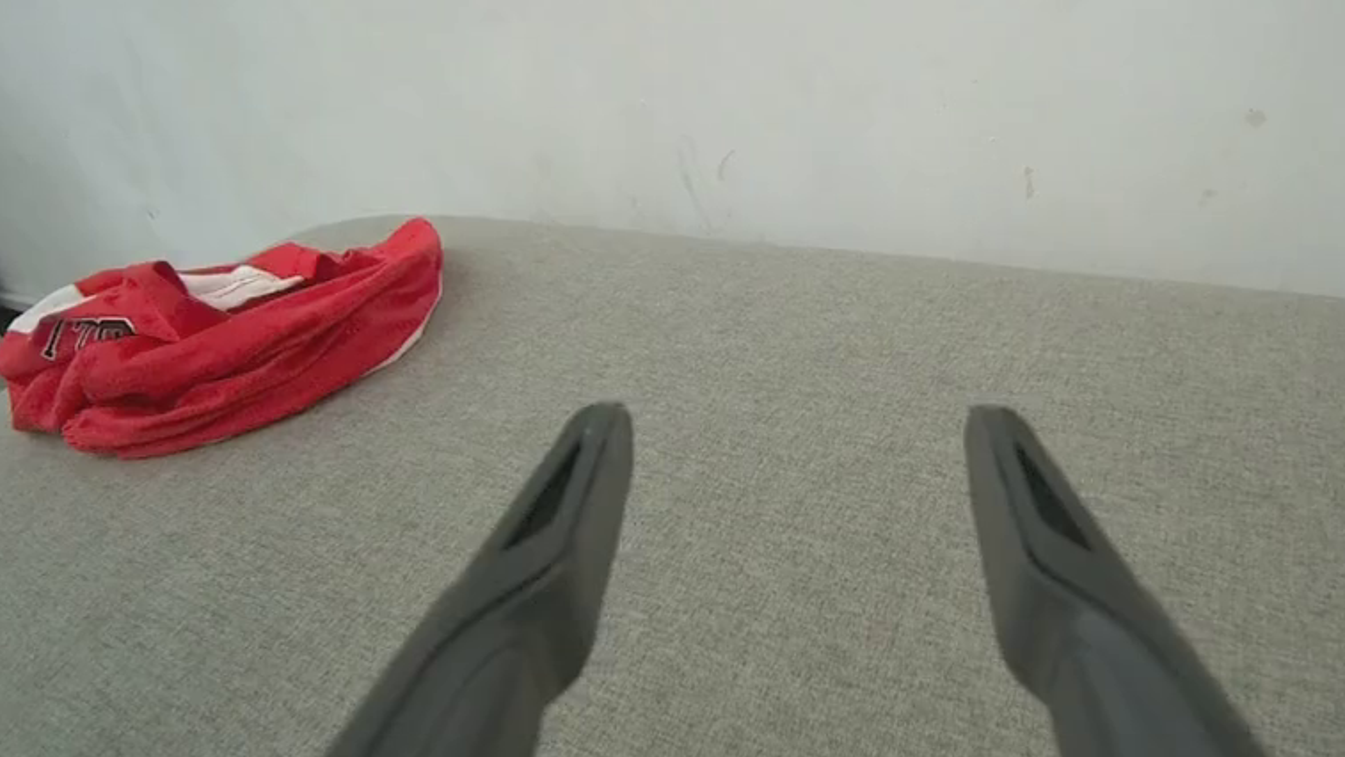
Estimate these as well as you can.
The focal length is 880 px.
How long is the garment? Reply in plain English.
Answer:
My estimate is 0.193m.
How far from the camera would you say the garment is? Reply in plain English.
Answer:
About 0.352m from the camera.
